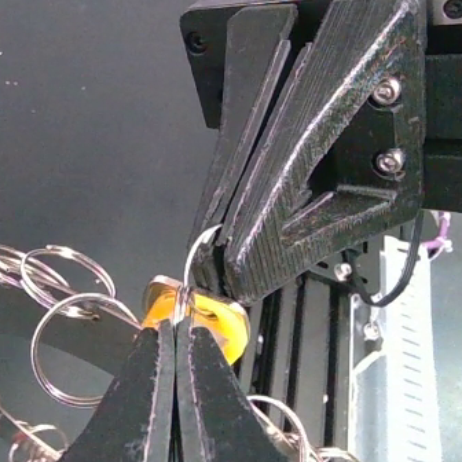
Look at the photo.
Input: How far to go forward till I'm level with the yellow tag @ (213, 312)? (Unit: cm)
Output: 1.9 centimetres.
